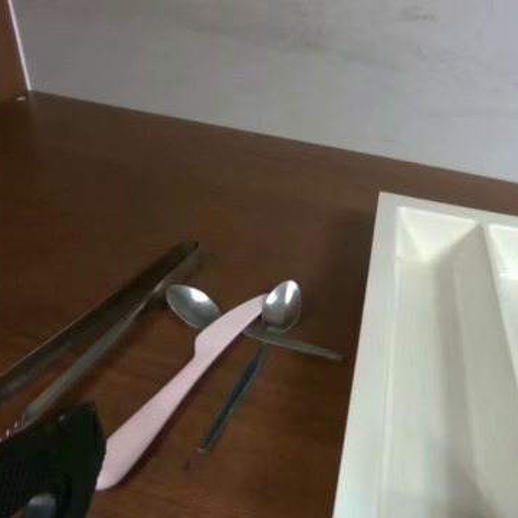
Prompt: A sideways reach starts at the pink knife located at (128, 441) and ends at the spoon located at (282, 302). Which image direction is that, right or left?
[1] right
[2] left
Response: 1

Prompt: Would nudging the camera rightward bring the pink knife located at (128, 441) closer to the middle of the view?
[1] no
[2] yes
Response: 1

